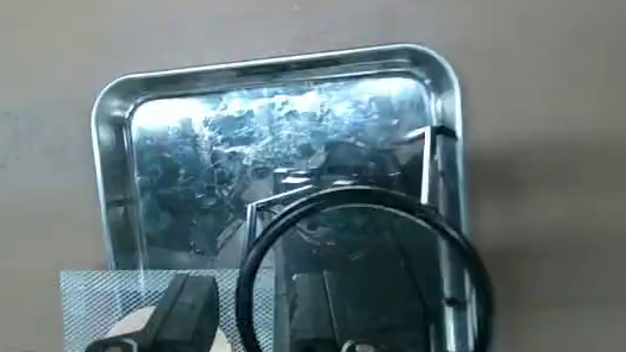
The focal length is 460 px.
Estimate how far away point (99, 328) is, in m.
0.268
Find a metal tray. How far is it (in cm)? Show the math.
Pixel: (201, 148)
Opposite edges: (98, 180), (462, 138)
Size in pixels = √((462 − 98)² + (180 − 138)²) = 366 px
Actual size ≈ 20.6 cm
Depth = focal length × actual size / size in pixels = 460 × 20.6 / 366 = 25.9 cm
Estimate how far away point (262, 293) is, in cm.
27.4
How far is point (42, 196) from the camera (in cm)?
29.7
